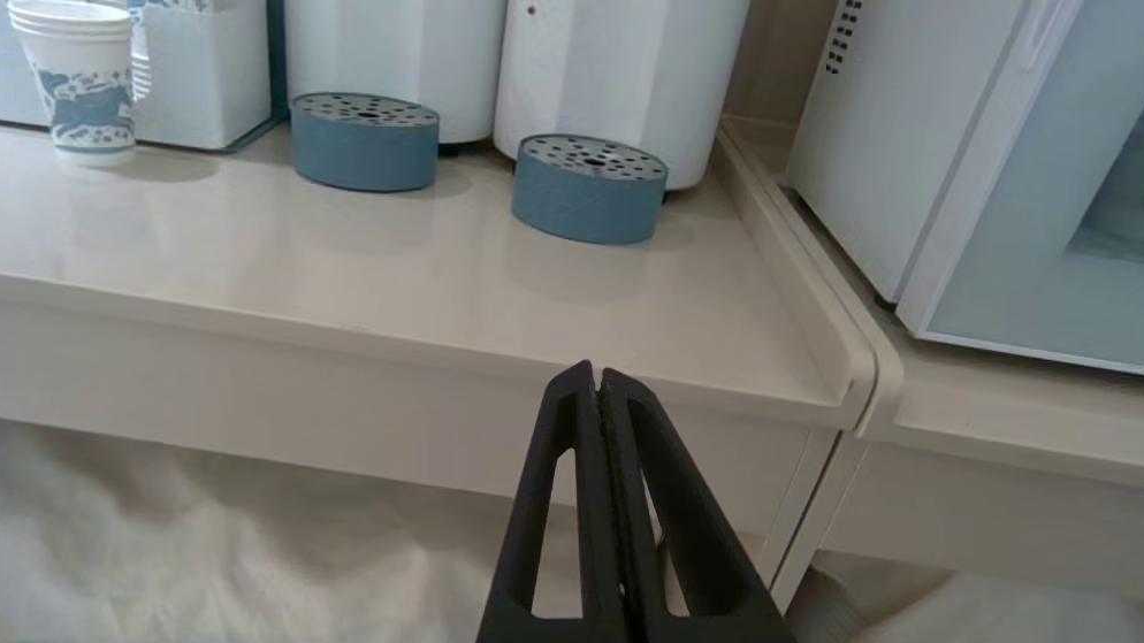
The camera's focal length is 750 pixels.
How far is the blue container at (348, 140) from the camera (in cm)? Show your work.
Physical size ≈ 11.3 cm
Edges: (292, 137), (438, 147)
Size in pixels = √((438 - 292)² + (147 - 137)²) = 146 px
Distance = focal length × physical size / size in pixels = 750 × 11.3 / 146 = 58.0 cm
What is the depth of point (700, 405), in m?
0.412
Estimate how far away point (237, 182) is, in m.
0.564
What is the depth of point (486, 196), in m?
0.624
